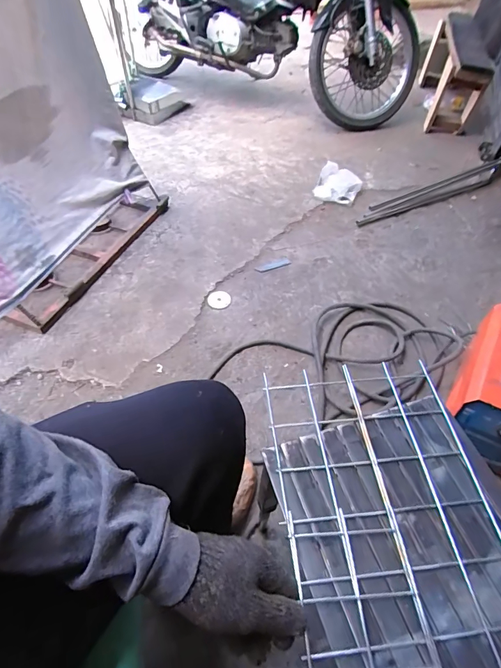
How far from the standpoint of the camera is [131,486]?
32.2cm

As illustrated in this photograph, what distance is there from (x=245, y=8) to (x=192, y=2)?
26.8 cm

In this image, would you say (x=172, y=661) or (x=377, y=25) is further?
(x=377, y=25)

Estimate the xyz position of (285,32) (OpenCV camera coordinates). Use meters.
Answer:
(0.162, -1.376, 1.726)

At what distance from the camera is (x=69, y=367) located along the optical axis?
976 millimetres

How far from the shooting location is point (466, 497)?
0.43 meters

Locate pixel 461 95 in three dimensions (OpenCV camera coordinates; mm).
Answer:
(1090, -1232, 1955)

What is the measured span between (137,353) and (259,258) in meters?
0.52

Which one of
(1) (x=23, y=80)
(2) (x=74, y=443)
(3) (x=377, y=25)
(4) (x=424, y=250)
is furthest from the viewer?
(3) (x=377, y=25)

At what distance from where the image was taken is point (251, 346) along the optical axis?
3.393 feet

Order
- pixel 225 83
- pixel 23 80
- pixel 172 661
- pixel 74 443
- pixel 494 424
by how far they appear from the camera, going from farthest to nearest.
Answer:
pixel 225 83 > pixel 23 80 > pixel 494 424 > pixel 172 661 > pixel 74 443

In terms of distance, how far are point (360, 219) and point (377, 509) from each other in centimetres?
120.4

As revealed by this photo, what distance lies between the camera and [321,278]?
1214 mm

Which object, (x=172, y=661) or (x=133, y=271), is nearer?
(x=172, y=661)

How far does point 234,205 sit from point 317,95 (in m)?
0.82

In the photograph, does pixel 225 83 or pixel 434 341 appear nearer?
pixel 434 341

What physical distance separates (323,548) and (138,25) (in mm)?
2516

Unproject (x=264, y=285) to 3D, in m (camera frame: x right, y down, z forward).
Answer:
(0.045, -0.154, 1.192)

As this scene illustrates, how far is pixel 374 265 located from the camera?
1.28 metres

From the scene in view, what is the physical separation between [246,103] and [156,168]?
781mm

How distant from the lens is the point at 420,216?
142.0 cm

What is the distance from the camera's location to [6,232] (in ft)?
3.22

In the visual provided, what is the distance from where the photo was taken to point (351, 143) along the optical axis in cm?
176.3
